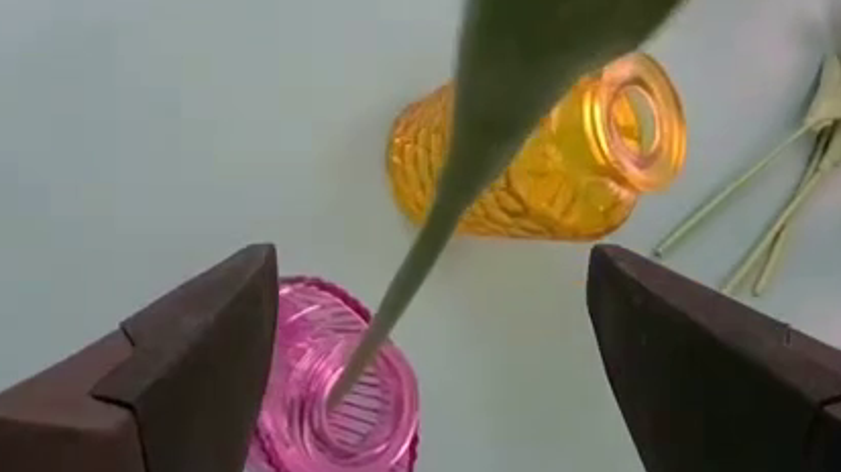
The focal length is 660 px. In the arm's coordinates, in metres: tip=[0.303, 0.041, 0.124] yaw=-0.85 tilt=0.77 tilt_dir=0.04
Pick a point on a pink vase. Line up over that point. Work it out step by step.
Pink vase: pixel (332, 424)
Spot straight below the gripper: (198, 298)
Error right in the picture: about 0.017 m
Error up in the picture: about -0.034 m
Picture right, in the arm's axes = (cos(yaw), sin(yaw)) = (cos(-0.85), sin(-0.85)) = (0.660, -0.751)
Picture up, in the arm's axes = (-sin(yaw), cos(yaw)) = (0.751, 0.660)
Move = error right * picture right + error up * picture up = 0.017 * (0.660, -0.751) + (-0.034) * (0.751, 0.660) = (-0.014, -0.035) m
Goal = tip + move = (0.303, 0.041) + (-0.014, -0.035) = (0.289, 0.006) m
Length of the move = sqrt((-0.014)^2 + (-0.035)^2) = 0.038 m
Lined up already (within 0.02 m)? 0.038 >= 0.02, so no
